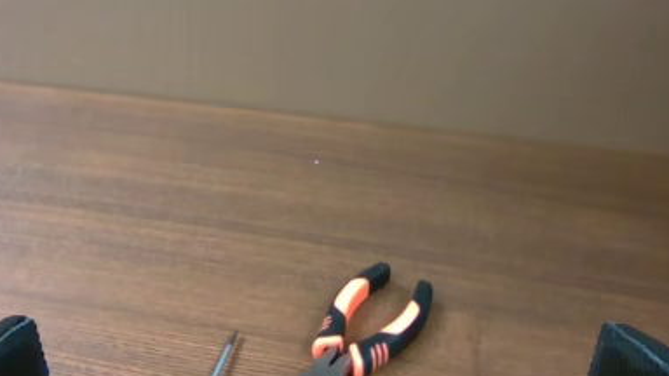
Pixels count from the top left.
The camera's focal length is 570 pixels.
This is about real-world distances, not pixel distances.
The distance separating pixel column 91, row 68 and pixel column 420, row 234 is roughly 17.0 in.
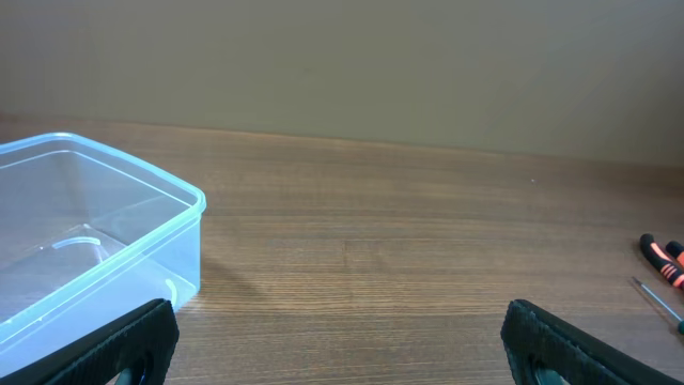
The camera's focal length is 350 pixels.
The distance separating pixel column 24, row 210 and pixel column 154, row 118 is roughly 12.4 in.
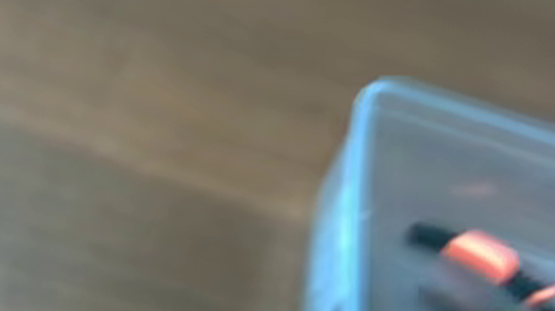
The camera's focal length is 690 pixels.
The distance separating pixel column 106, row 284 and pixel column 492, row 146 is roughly 9.5 in.
